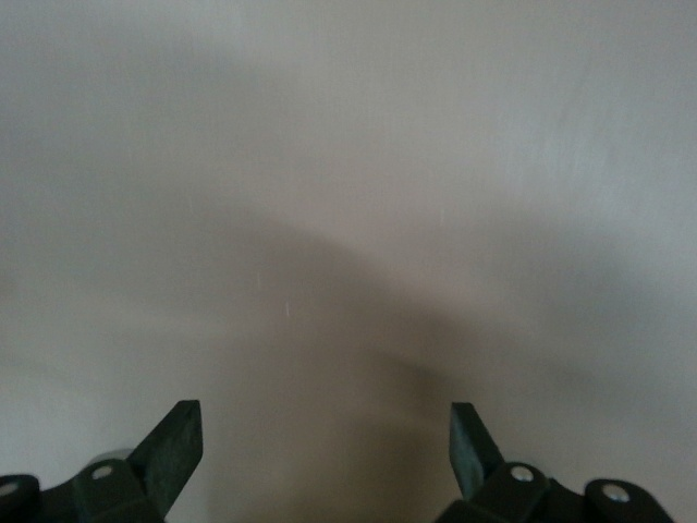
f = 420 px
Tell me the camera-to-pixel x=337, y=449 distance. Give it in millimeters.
~303 mm
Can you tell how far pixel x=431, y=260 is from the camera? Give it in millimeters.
~254 mm
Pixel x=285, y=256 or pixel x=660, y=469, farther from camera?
pixel x=660, y=469
